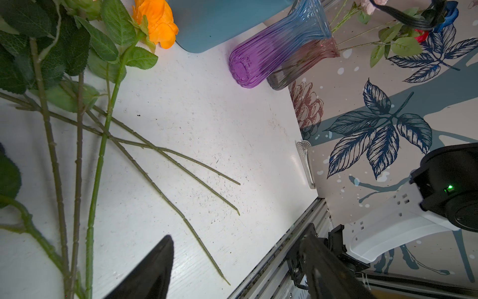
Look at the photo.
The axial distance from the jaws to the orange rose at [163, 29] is 24.6 cm.
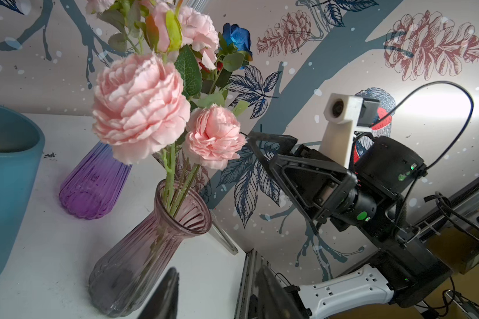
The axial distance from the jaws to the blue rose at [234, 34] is 34.1 cm.
